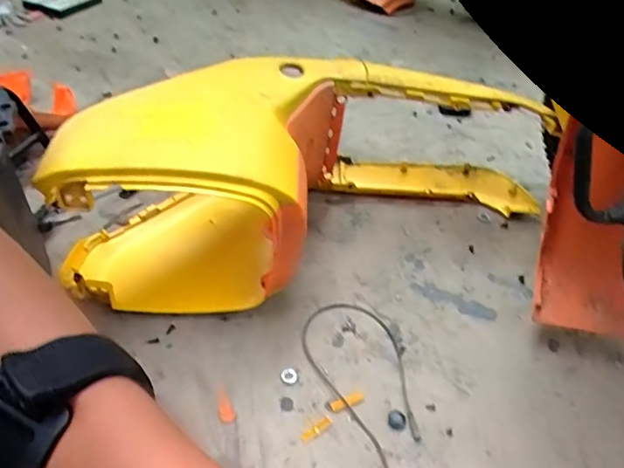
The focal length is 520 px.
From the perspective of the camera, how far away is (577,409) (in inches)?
29.35

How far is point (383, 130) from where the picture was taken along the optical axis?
1203 mm

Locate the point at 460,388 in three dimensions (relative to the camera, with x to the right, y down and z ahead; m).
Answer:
(0.210, 0.220, 0.744)

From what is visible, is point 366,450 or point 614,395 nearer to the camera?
point 366,450

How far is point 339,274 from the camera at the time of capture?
0.884 meters

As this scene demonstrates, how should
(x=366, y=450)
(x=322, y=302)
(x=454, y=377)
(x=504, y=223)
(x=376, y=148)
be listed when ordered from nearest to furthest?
(x=366, y=450) < (x=454, y=377) < (x=322, y=302) < (x=504, y=223) < (x=376, y=148)

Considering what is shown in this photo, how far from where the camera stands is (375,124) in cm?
120.7

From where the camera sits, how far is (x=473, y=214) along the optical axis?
1.020 m

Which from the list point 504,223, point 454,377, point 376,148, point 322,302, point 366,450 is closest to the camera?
point 366,450

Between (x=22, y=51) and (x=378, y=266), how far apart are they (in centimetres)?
92.2

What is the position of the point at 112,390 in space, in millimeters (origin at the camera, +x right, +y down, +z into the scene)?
(-69, 54, 181)

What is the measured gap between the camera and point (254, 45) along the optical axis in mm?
1533

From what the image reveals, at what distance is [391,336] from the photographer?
79.9cm

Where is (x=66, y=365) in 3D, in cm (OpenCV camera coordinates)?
(-8.4, 4.5, 18.0)

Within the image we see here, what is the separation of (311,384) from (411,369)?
0.149 meters

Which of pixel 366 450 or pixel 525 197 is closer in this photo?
pixel 366 450

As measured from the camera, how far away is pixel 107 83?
131.0 centimetres

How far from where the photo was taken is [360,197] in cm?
104.0

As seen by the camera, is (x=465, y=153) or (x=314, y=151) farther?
(x=465, y=153)

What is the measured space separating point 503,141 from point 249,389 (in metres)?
0.866

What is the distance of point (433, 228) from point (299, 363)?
39.1 centimetres

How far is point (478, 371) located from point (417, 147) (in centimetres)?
59.6

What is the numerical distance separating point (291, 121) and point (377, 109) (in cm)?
49.7
